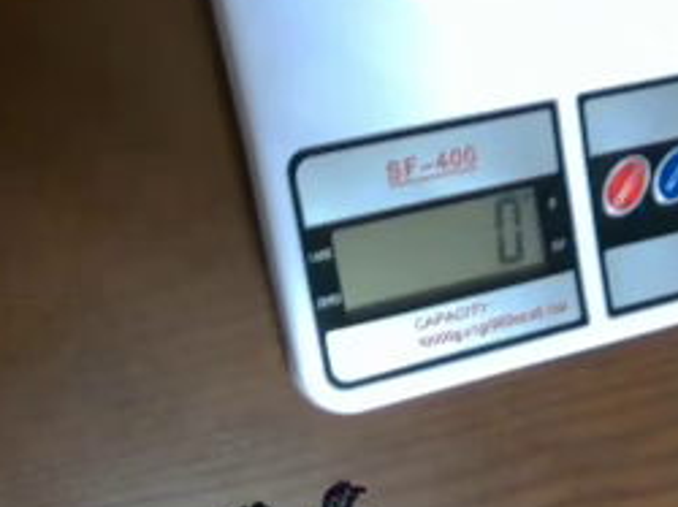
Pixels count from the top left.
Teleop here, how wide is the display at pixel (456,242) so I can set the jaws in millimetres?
18 mm
